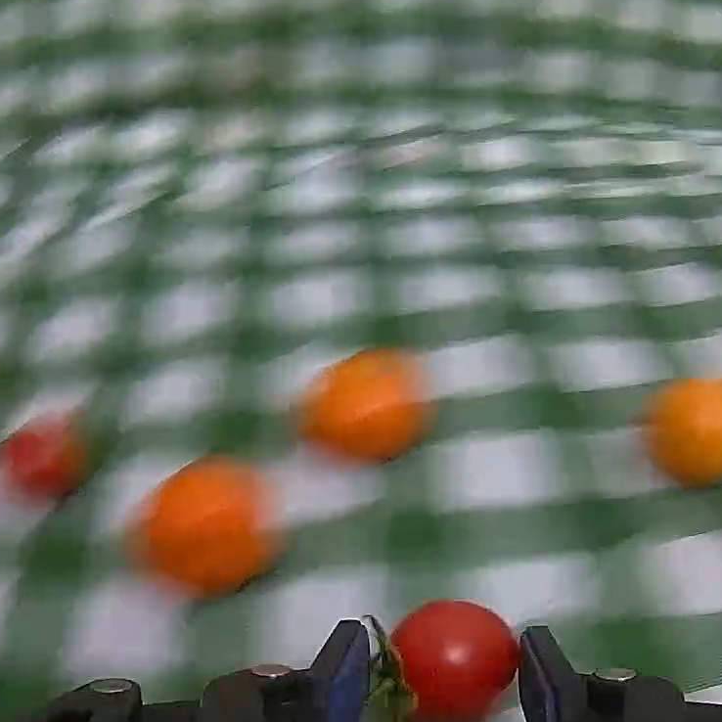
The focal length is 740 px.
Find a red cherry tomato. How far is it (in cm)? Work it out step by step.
Pixel: (456, 647)
Endpoints: (442, 600), (477, 719)
Size in the image = √((477 − 442)² + (719 − 600)²) = 124 px
Physical size ≈ 2.4 cm
Depth = focal length × physical size / size in the image = 740 × 2.4 / 124 = 14.3 cm
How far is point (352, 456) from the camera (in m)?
0.252
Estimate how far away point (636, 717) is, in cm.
8.5
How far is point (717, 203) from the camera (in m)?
0.420
